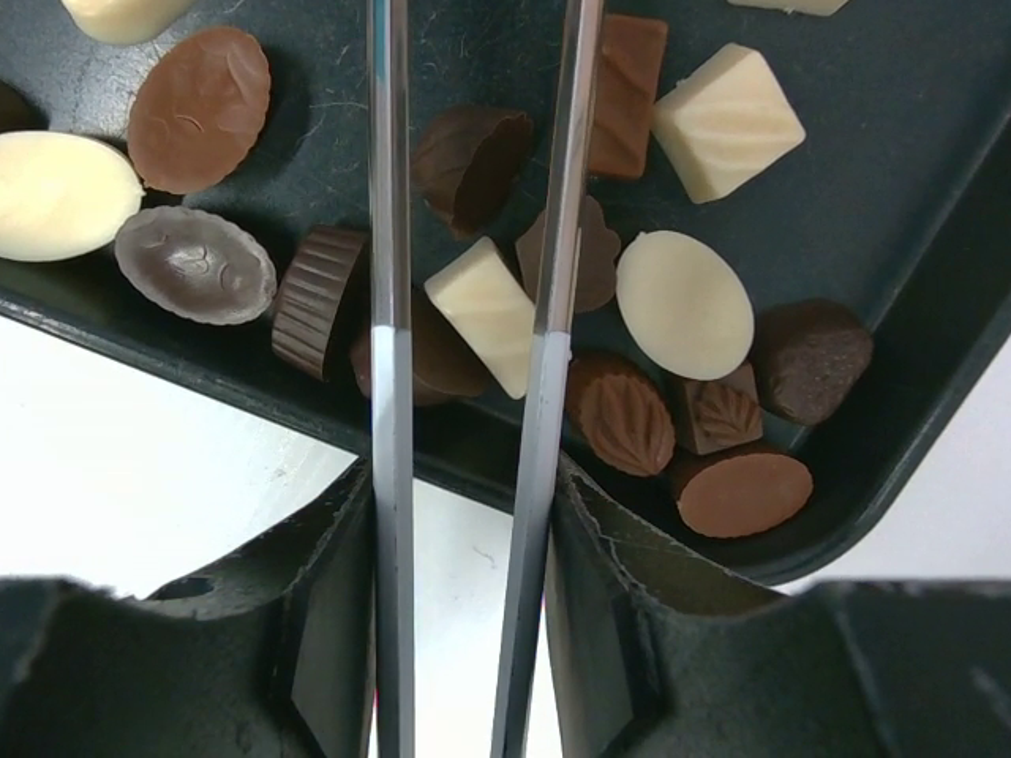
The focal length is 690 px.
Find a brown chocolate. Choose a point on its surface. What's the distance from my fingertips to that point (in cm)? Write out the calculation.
Where the fingertips would meet: at (463, 458), depth ≈ 15.0 cm
Brown chocolate: at (815, 343), depth ≈ 16.7 cm
Forward = object depth - fingertip depth = 16.7 - 15.0 = 1.7 cm
Right of the fingertips ≈ 8.7 cm
Down from the fingertips ≈ -2.6 cm
Total distance = sqrt(forward^2 + right^2 + down^2) = sqrt(1.7^2 + 8.7^2 + (-2.6)^2) = 9.2 cm
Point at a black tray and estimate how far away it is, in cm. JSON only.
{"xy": [964, 98], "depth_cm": 16.5}
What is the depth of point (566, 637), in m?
0.099
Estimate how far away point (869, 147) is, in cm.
16.8
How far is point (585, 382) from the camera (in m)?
0.170
